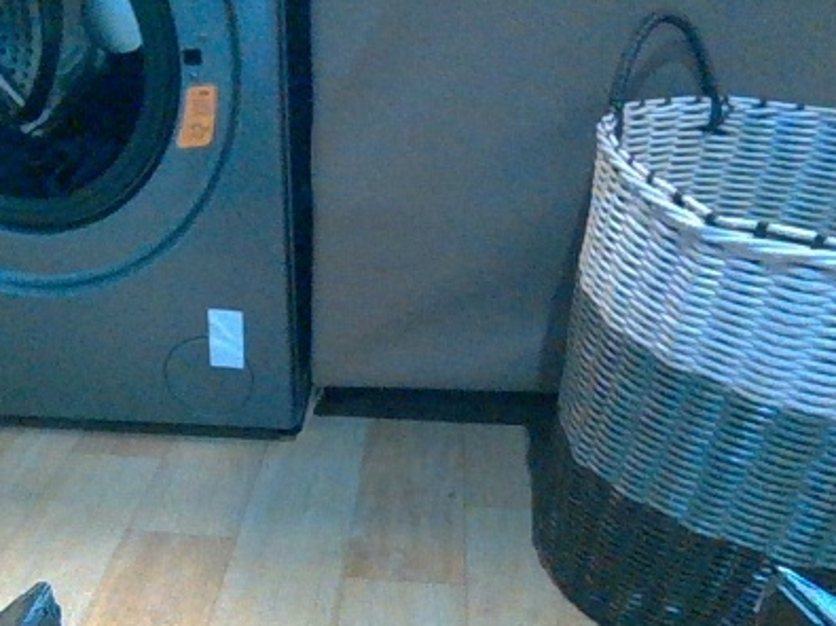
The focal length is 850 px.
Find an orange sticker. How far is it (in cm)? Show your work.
Position in the image: (202, 98)
Edge pixels: (195, 146), (201, 85)
Apparent size = √((201 − 195)² + (146 − 85)²) = 61 px
Real size ≈ 6.2 cm
Distance = focal length × real size ÷ apparent size = 850 × 6.2 ÷ 61 = 86.4 cm
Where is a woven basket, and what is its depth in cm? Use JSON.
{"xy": [779, 388], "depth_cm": 61.6}
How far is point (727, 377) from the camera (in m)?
0.633
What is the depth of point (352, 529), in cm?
93.6
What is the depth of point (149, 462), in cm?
104.0
